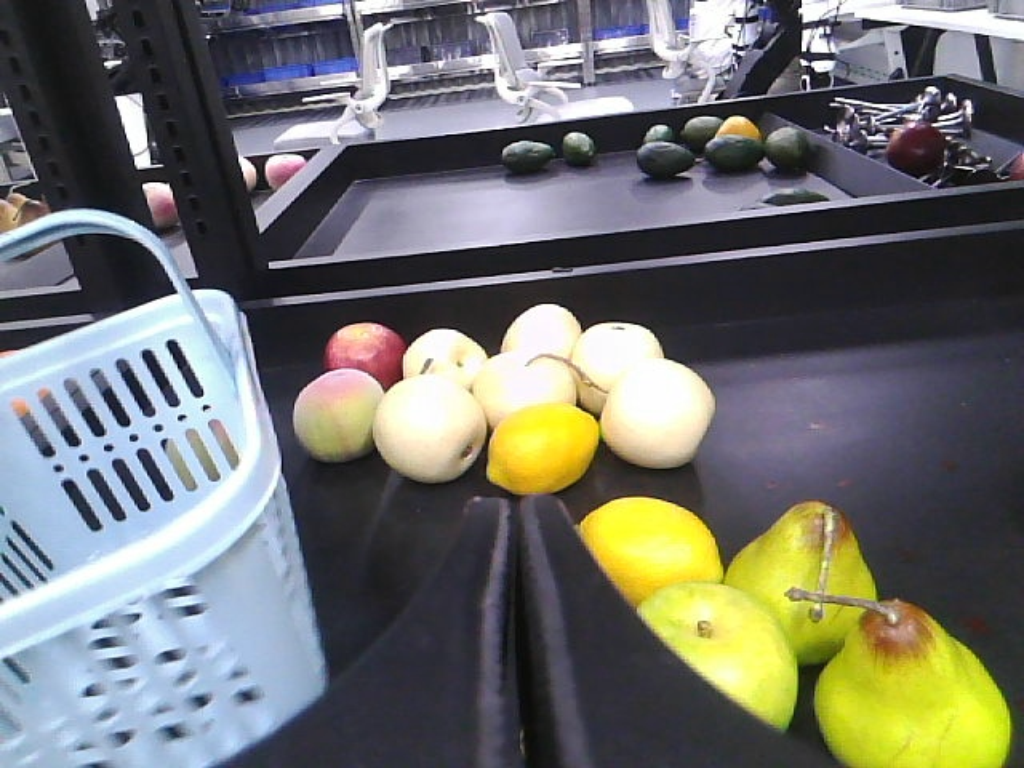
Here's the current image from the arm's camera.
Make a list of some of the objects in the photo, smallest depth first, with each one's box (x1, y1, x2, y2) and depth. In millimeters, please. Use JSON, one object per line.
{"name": "white plastic basket", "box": [0, 210, 326, 768], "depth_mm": 273}
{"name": "green pear", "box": [814, 598, 1013, 768], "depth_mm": 328}
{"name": "green apple", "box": [638, 582, 798, 731], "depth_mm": 365}
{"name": "green pear", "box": [723, 501, 877, 666], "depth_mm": 394}
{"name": "yellow lemon", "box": [579, 496, 723, 605], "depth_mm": 441}
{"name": "yellow lemon", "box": [486, 403, 600, 494], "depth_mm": 559}
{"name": "pale yellow round fruit", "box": [600, 358, 715, 469], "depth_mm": 564}
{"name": "pale yellow round fruit", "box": [373, 373, 488, 483], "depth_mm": 581}
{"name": "pale yellow round fruit", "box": [472, 350, 576, 427], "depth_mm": 627}
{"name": "red apple", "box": [293, 368, 384, 462], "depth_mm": 633}
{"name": "pale yellow round fruit", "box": [570, 322, 664, 414], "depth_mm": 649}
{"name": "green apple", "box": [402, 328, 488, 389], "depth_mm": 682}
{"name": "pale yellow round fruit", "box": [501, 302, 582, 357], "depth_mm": 696}
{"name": "red apple", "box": [323, 322, 408, 389], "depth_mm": 718}
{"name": "dark red round fruit", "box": [886, 122, 947, 176], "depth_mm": 1141}
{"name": "green avocado", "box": [704, 134, 763, 173], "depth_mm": 1314}
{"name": "green avocado", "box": [637, 141, 696, 179], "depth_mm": 1323}
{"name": "yellow lemon", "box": [715, 115, 763, 141], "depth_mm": 1358}
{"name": "green avocado", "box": [501, 139, 555, 174], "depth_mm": 1465}
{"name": "green avocado", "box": [562, 131, 597, 166], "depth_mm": 1477}

